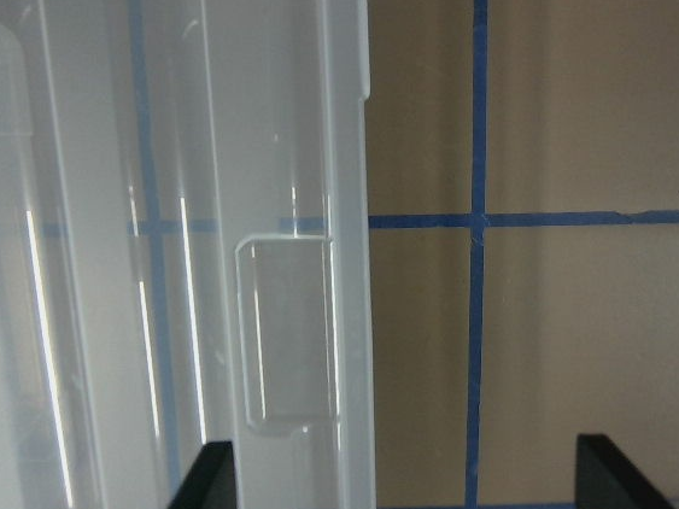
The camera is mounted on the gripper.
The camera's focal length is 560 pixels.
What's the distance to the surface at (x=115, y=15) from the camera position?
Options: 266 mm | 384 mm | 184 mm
384 mm
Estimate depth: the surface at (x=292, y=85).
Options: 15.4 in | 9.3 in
15.4 in
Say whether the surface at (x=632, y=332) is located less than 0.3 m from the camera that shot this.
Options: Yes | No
No
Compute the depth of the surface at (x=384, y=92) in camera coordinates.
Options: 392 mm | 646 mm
392 mm
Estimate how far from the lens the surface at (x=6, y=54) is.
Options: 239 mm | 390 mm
390 mm
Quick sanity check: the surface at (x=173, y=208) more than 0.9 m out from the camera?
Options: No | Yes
No
